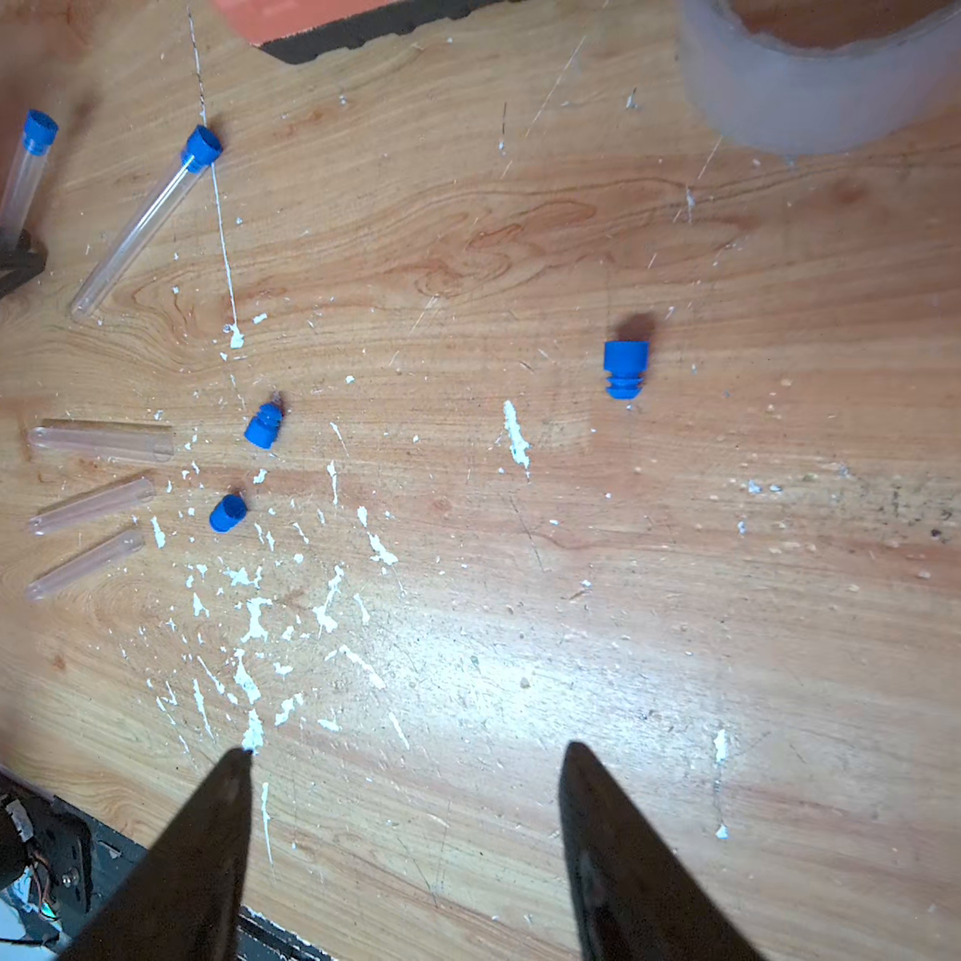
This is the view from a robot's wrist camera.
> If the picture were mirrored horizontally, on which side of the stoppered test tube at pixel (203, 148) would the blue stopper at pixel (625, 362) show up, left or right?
left
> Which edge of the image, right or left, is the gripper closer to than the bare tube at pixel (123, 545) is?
right
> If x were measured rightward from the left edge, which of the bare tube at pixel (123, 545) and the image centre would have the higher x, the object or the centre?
the centre
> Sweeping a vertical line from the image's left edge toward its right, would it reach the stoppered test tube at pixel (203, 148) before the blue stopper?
yes
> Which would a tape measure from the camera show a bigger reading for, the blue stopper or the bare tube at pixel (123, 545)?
the bare tube
